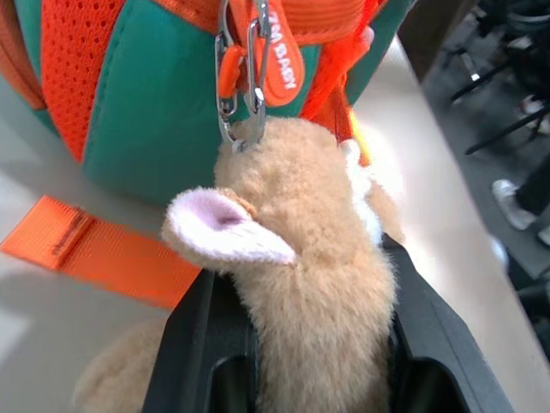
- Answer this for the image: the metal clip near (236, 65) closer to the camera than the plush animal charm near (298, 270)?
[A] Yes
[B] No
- B
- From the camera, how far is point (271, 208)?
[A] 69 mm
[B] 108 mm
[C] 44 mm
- A
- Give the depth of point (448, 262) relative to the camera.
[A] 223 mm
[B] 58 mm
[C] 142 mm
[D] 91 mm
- A
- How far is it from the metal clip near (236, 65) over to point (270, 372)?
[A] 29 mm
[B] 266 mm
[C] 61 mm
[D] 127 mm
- C
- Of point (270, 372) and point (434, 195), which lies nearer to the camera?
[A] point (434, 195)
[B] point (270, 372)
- B
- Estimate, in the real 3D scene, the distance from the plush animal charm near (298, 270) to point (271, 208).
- 12 mm.
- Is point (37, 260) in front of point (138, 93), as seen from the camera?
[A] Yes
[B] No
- B
